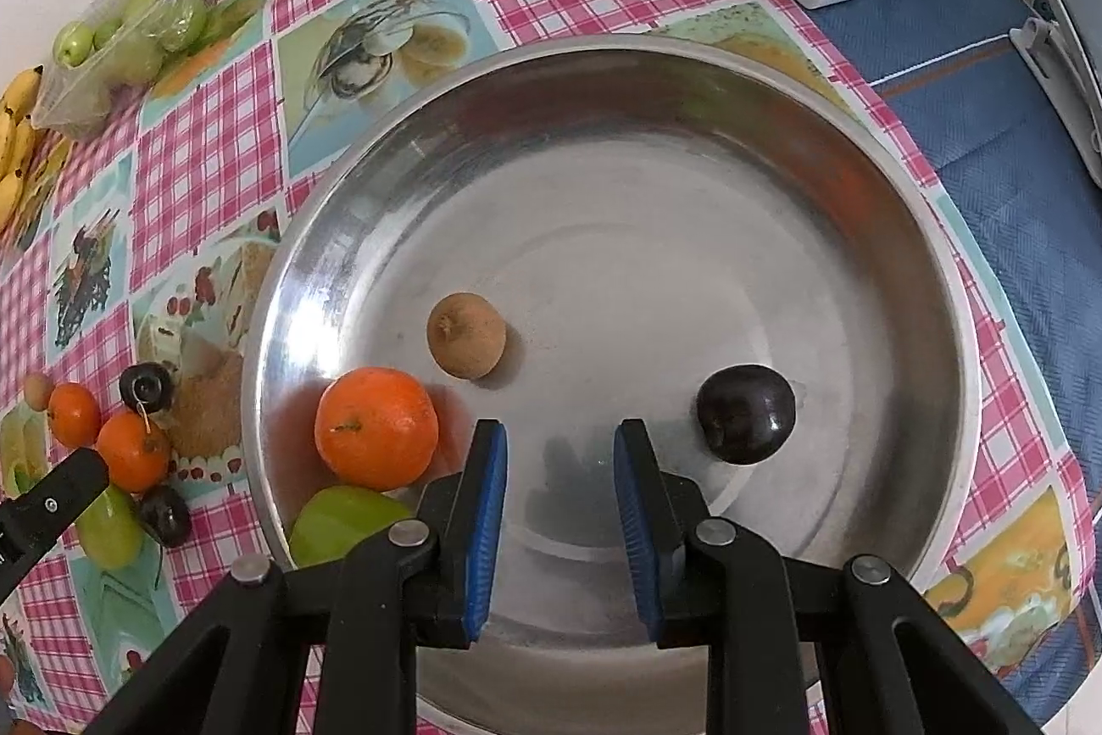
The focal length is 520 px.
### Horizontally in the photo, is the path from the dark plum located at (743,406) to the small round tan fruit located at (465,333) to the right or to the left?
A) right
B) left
B) left

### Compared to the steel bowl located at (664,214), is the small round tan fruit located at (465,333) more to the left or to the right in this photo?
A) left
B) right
A) left

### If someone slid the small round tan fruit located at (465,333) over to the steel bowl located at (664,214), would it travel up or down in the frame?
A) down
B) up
B) up

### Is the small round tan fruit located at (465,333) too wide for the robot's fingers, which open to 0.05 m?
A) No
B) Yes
A) No

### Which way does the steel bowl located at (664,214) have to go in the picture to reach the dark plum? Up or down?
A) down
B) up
A) down

